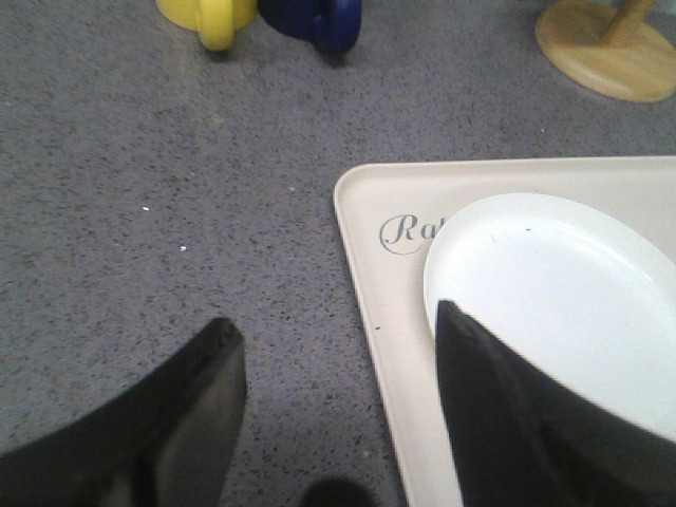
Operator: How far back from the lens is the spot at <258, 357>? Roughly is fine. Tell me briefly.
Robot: 0.28m or so.
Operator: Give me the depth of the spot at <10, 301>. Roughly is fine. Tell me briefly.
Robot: Close to 0.28m.
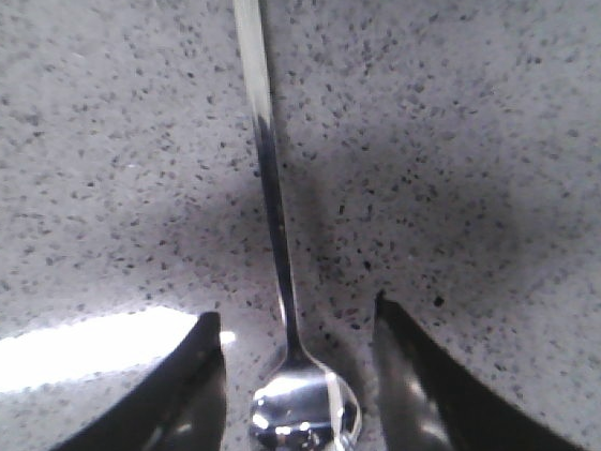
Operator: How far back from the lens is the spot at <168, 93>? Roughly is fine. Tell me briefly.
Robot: 0.17m or so.
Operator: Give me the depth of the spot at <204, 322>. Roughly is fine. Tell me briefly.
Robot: Close to 0.11m.
